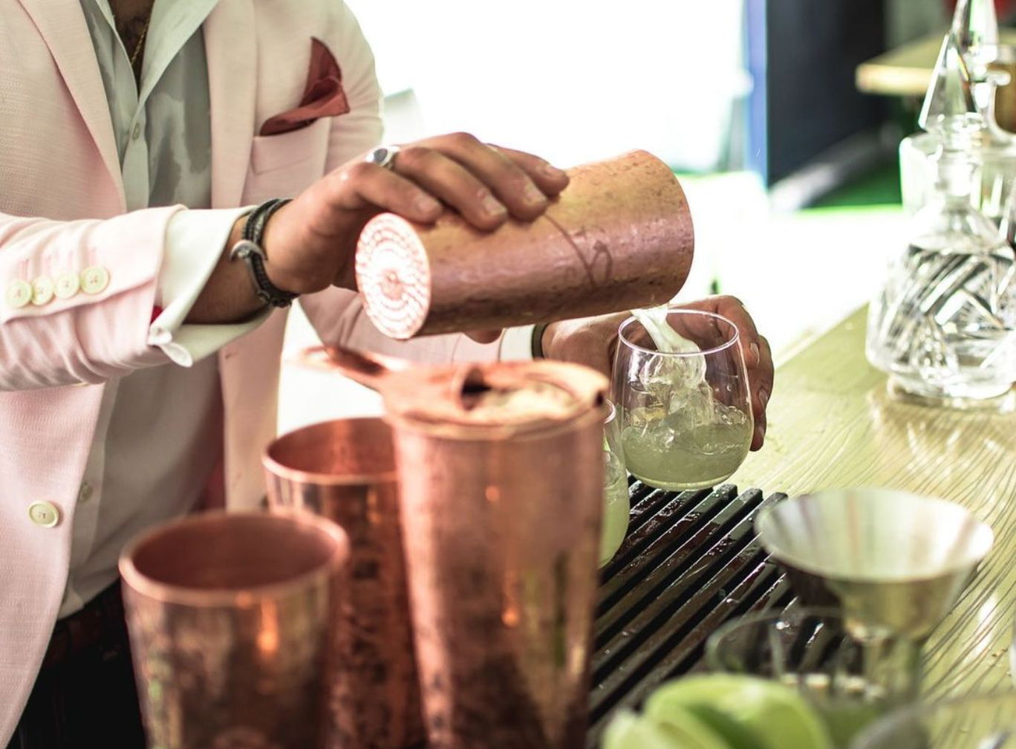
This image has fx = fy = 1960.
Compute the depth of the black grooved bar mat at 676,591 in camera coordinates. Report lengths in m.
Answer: I'd estimate 0.994 m.
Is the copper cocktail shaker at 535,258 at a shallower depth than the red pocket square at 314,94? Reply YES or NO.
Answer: YES
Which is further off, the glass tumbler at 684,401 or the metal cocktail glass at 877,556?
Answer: The glass tumbler, it's more distant.
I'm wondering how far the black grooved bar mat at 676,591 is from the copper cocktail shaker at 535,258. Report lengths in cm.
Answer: Roughly 19.2 cm.
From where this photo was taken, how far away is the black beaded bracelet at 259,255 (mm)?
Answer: About 1021 mm from the camera.
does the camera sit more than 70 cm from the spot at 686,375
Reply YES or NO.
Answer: YES
